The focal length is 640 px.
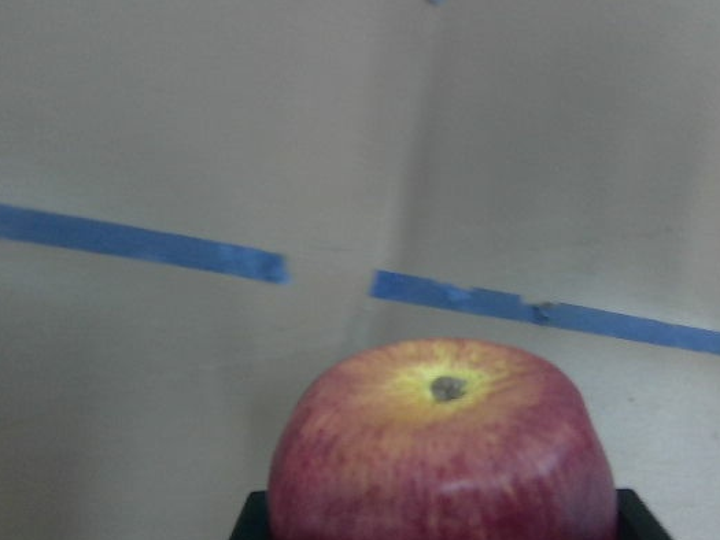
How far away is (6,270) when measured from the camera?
192mm

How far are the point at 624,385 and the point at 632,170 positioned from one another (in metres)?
0.09

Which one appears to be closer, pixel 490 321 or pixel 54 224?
pixel 54 224

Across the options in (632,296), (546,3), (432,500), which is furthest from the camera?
(632,296)

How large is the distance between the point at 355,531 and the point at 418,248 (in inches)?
4.12

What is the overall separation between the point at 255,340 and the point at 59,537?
86 millimetres

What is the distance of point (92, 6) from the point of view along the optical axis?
7.59 inches

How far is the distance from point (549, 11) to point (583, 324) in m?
0.12

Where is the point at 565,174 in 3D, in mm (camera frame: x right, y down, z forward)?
(78, -36, 238)

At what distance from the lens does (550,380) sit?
0.22 meters

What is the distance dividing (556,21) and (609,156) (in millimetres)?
54

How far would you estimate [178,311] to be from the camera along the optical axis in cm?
20.6

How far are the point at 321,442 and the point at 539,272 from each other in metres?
0.12

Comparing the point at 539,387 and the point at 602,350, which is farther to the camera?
the point at 602,350

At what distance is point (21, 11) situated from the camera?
0.19m

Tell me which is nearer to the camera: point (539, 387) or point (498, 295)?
point (539, 387)

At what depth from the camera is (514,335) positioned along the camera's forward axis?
0.24m

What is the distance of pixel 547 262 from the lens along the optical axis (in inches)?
9.41

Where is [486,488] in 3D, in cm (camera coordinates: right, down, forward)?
(3.0, 5.2, 15.0)

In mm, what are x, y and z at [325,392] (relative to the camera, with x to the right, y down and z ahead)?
(-10, 36, 188)

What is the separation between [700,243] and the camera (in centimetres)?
25.7

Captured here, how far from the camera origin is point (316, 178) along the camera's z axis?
0.21 meters

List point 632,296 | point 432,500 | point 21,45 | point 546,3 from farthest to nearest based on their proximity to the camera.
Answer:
point 632,296
point 546,3
point 21,45
point 432,500
